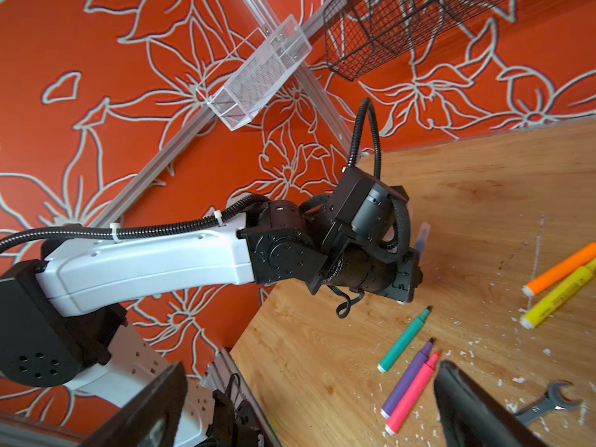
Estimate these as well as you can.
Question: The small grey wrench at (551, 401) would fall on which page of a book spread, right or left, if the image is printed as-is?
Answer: right

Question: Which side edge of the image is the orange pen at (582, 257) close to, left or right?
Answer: right

